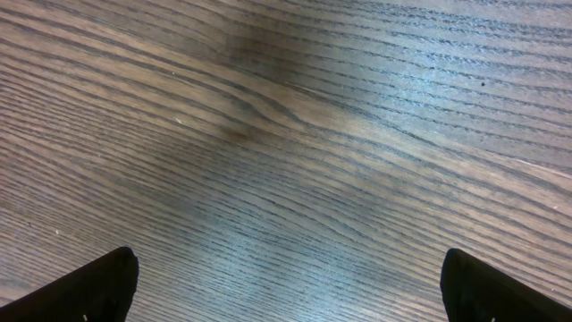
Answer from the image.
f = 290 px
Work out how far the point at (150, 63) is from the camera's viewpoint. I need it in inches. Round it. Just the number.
5
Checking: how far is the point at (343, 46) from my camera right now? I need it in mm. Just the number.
128
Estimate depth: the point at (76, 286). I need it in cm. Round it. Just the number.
7
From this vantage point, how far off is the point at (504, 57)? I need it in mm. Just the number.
122
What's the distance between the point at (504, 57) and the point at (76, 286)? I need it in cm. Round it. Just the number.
17
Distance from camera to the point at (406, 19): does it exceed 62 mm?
Yes
